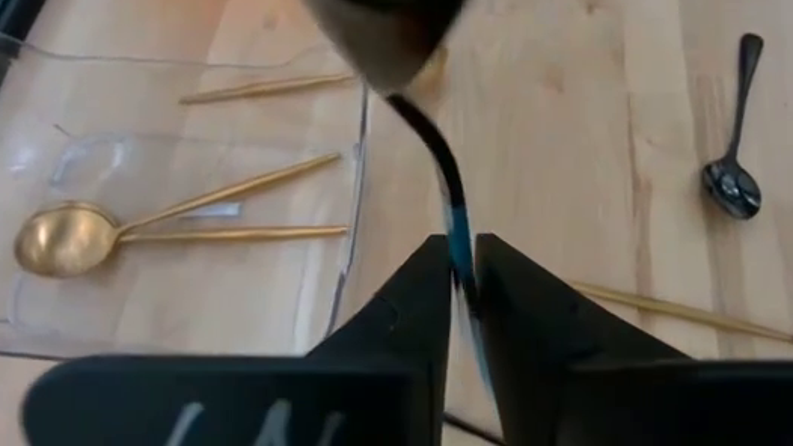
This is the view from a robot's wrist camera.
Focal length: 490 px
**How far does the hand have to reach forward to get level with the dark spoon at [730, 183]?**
20.5 centimeters

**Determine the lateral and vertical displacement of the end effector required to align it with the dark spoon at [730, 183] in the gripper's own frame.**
19.7 centimeters to the right and 5.7 centimeters down

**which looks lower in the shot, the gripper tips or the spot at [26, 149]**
the gripper tips

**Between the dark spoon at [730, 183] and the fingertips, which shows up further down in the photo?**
the fingertips

